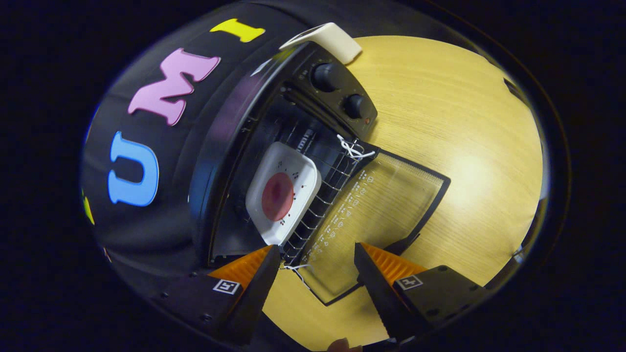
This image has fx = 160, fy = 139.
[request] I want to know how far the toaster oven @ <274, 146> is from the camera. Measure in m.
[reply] About 0.238 m.
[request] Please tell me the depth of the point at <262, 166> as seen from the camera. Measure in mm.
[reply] About 243 mm.
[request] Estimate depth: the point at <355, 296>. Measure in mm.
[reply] About 198 mm.
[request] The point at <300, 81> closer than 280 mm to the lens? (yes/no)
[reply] Yes.
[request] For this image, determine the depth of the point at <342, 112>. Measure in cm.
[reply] About 16.5 cm.
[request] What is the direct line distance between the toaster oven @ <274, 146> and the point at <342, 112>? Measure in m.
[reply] About 0.124 m.
